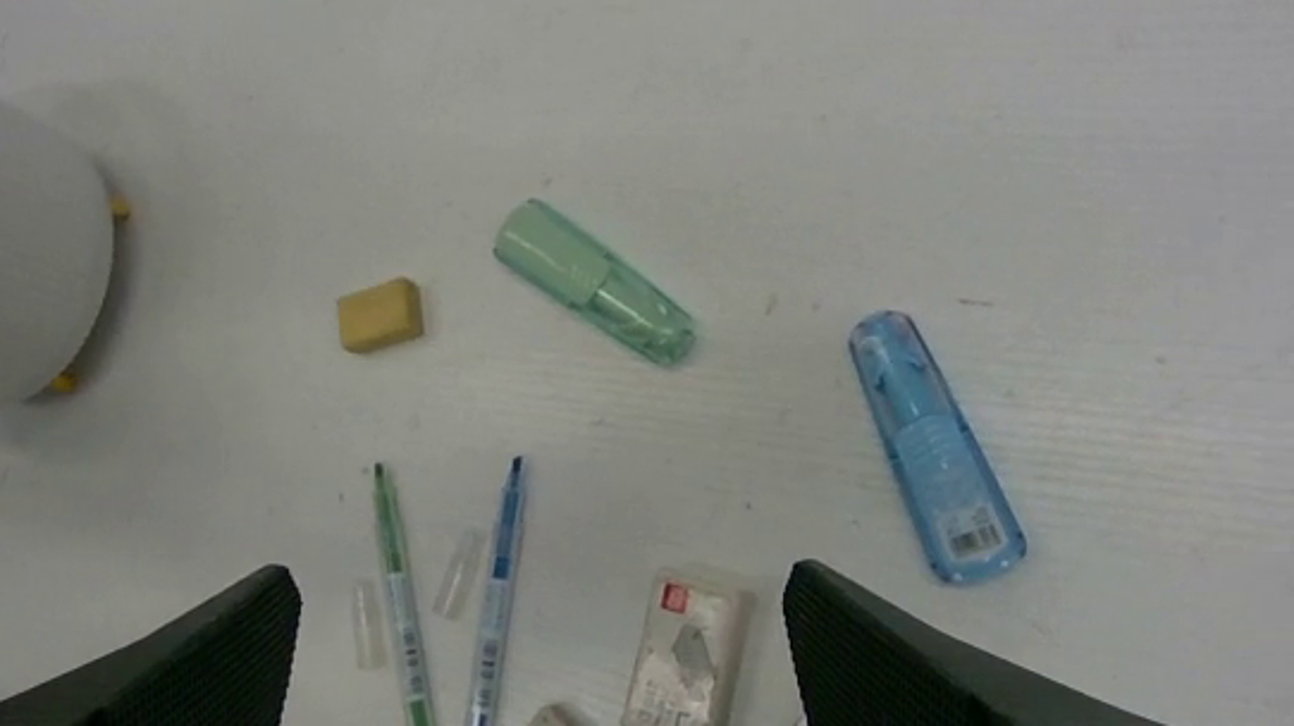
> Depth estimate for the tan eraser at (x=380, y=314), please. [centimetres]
36.9 centimetres
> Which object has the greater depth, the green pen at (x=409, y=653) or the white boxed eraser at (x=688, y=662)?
the green pen
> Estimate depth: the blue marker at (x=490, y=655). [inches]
13.3 inches
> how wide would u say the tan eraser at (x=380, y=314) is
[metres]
0.024 metres
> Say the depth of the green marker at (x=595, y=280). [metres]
0.330 metres
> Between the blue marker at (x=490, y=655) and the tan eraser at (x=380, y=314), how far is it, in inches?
5.5 inches
